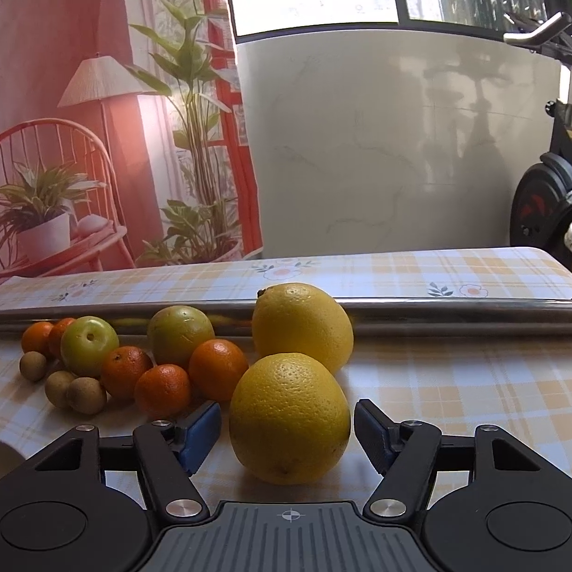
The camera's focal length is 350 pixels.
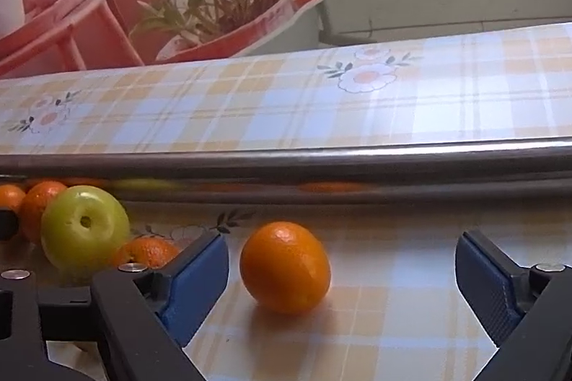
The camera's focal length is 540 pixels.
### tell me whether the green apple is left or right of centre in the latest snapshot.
Left.

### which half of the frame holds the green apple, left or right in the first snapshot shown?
Left.

